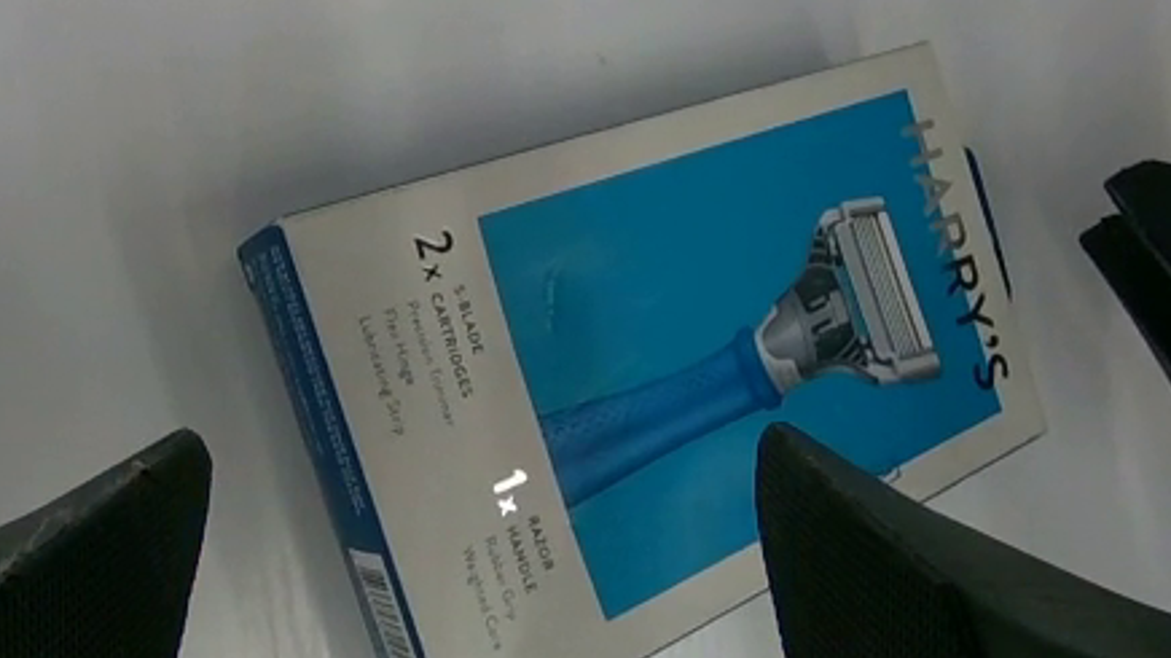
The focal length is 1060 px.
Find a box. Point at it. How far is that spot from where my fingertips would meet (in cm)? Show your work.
Where the fingertips would meet: pixel (470, 449), depth ≈ 14.9 cm
Box: pixel (541, 347), depth ≈ 22.2 cm
Ahead = object depth − fingertip depth = 22.2 − 14.9 = 7.3 cm
Right of the fingertips ≈ 1.4 cm
Down from the fingertips ≈ -1.2 cm
Total distance = √(ahead² + right² + down²) = √(7.3² + 1.4² + (-1.2)²) = 7.5 cm
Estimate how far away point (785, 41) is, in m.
0.30
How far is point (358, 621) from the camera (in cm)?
23.4
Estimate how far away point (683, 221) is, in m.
0.24
